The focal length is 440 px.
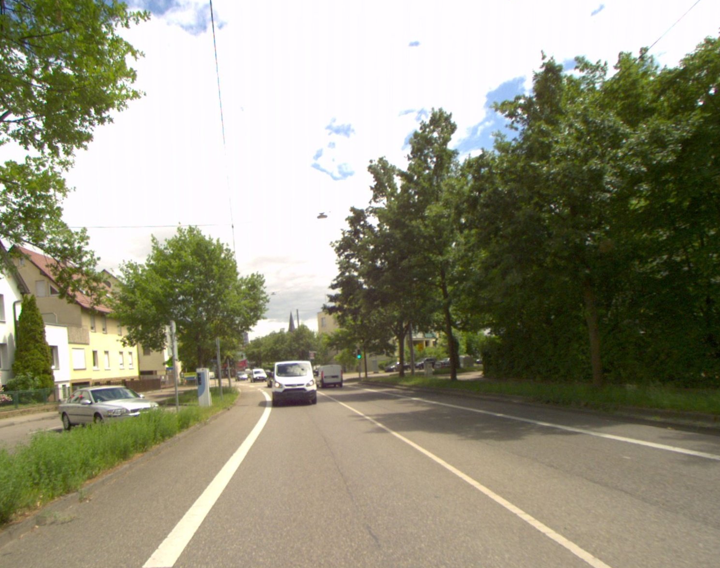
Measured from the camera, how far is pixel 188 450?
28.8ft

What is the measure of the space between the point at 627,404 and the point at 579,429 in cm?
177

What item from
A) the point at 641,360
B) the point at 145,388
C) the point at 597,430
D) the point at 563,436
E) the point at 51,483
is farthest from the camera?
the point at 145,388

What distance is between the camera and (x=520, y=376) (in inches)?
1011

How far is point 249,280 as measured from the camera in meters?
29.8

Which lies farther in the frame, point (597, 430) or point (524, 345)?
point (524, 345)

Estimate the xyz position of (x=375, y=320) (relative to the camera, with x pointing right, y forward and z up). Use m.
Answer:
(1.09, 37.40, -3.11)

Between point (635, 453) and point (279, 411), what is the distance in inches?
492

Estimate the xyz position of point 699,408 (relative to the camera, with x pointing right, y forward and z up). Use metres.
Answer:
(7.10, 9.86, -2.68)

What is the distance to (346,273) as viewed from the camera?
3846cm

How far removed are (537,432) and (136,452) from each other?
8744mm

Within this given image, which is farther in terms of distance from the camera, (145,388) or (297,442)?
(145,388)

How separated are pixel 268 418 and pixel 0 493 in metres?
11.2

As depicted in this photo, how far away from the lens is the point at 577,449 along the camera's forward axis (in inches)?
327

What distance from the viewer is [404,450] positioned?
8508 mm

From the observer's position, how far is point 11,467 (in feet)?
18.7

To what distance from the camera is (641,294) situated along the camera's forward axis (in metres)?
17.4

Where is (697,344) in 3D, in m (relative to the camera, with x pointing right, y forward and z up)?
(9.85, 14.15, -1.90)

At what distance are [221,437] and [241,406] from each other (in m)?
10.1

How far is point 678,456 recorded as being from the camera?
7.56 m

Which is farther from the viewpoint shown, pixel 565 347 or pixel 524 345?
pixel 524 345

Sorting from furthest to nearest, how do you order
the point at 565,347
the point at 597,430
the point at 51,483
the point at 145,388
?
the point at 145,388
the point at 565,347
the point at 597,430
the point at 51,483

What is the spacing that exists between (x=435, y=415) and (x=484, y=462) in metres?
7.16
